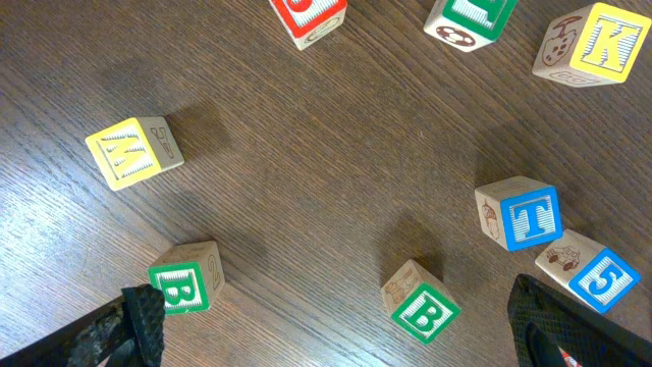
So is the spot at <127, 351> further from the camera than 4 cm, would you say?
yep
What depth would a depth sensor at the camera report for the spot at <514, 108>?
around 19.4 cm
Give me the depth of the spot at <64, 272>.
around 21.4 cm
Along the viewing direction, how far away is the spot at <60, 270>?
around 21.4 cm
